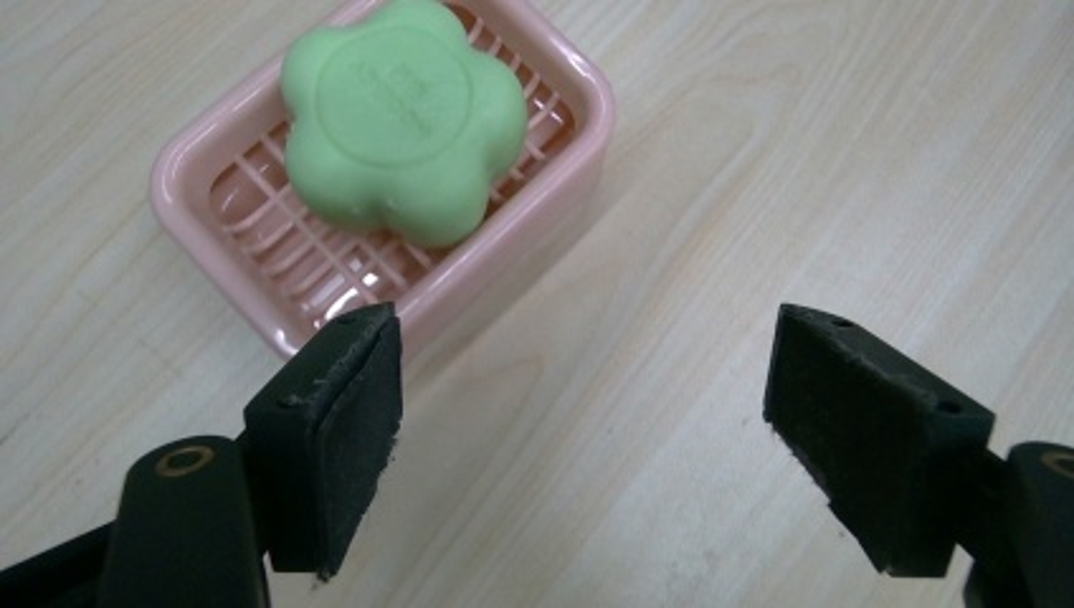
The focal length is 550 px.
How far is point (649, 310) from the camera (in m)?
0.186
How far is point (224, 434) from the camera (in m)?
0.169
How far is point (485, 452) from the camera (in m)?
0.174
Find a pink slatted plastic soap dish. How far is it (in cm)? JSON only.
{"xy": [300, 272], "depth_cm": 15.9}
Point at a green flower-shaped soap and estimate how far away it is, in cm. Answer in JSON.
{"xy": [404, 102], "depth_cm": 13.6}
